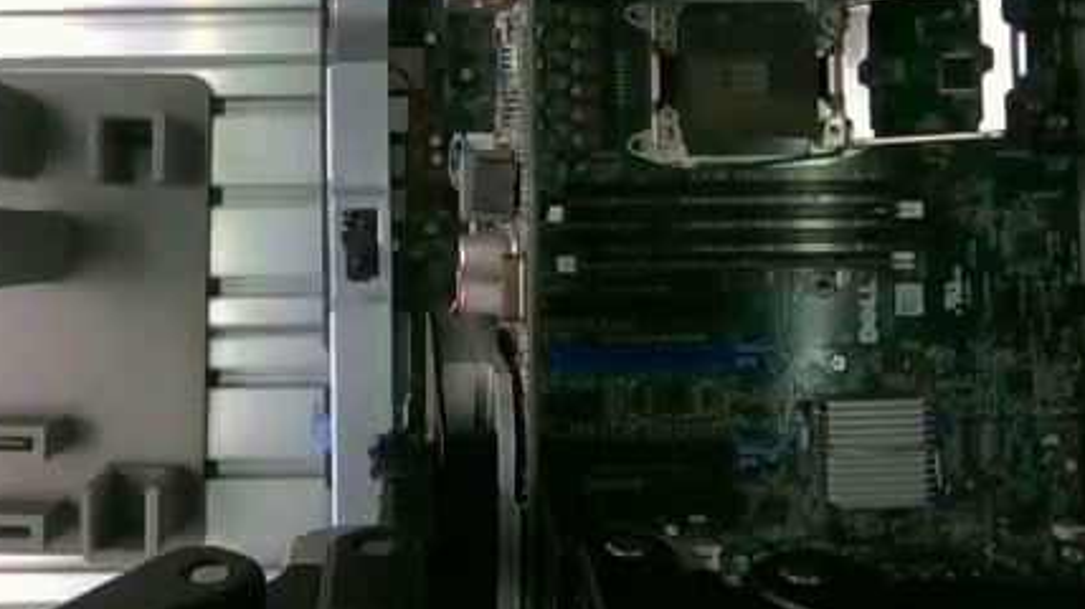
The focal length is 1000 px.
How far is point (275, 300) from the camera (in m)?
0.440
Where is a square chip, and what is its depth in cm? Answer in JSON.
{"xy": [746, 54], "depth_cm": 42.4}
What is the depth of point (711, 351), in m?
0.418
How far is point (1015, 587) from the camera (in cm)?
41.6
